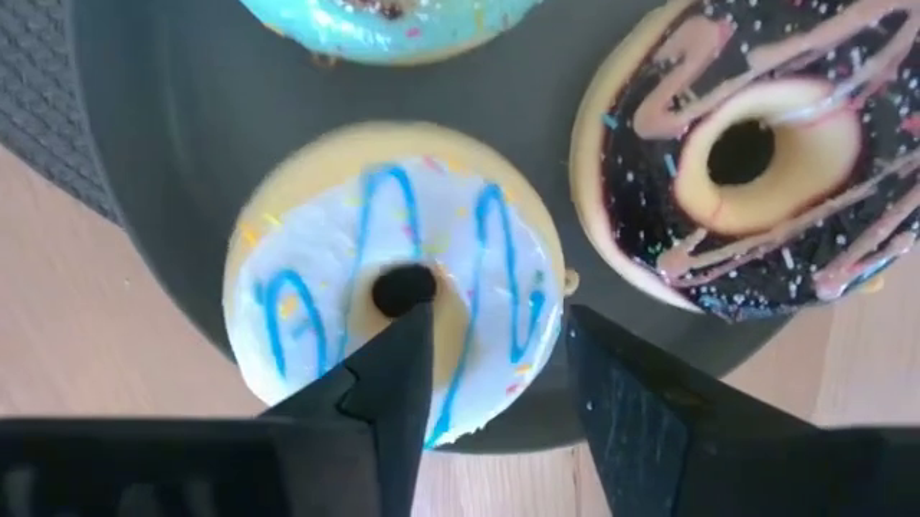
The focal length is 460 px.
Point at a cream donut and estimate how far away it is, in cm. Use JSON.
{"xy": [391, 273], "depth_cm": 10.0}
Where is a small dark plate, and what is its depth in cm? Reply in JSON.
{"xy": [158, 171], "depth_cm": 11.4}
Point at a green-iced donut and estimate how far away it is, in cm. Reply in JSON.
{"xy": [388, 29], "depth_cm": 8.9}
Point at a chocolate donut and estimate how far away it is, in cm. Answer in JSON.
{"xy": [749, 158], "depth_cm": 11.0}
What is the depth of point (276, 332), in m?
0.10
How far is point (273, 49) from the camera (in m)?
0.11
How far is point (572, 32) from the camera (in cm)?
11.7
